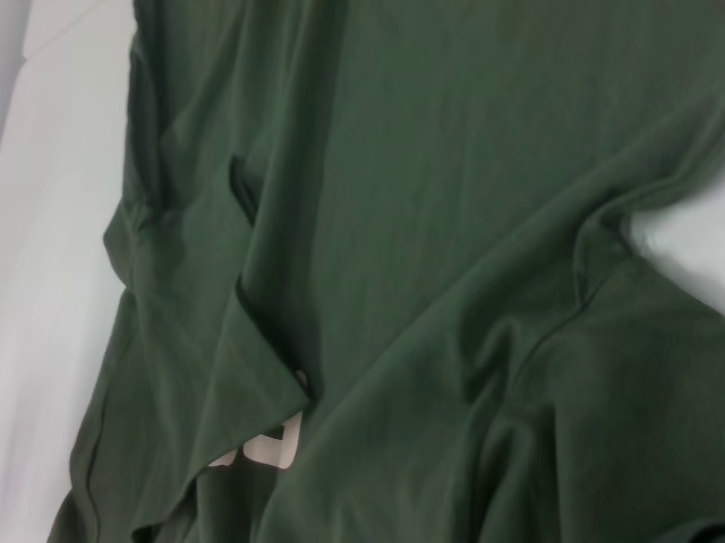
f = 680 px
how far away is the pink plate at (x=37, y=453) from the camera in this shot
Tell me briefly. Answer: I can't spot any pink plate.
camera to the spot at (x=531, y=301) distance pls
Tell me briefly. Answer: It's 0.24m away.
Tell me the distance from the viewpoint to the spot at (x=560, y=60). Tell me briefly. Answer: That's 0.27m.
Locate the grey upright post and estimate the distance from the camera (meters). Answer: I can't see the grey upright post here.
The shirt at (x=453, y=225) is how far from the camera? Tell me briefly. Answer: I'd say 0.28m.
